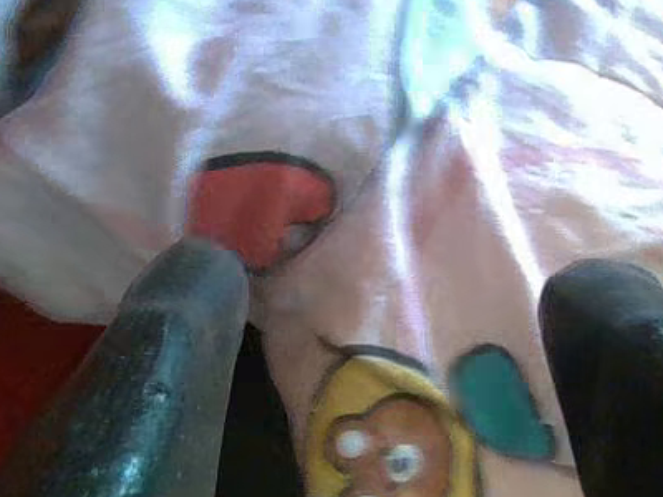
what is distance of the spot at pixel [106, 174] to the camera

23.0 cm

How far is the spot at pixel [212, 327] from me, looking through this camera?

7.9 cm

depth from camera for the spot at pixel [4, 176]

22.5 cm

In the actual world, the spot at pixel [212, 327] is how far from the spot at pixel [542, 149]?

22.2 cm

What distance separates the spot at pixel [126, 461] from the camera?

5.7 cm

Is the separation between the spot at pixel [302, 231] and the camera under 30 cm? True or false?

True

